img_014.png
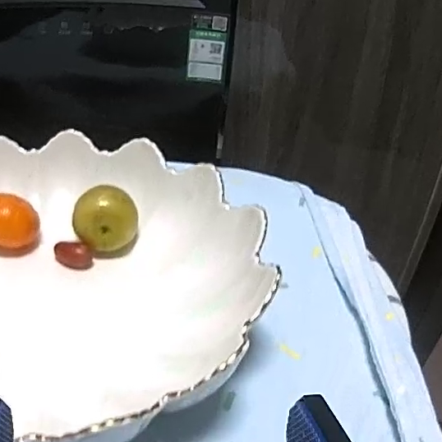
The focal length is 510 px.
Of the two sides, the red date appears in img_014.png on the left.
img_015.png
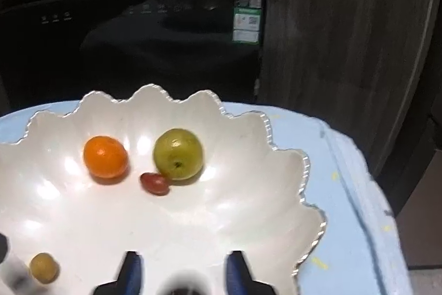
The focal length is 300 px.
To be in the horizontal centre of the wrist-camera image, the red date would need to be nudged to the right.
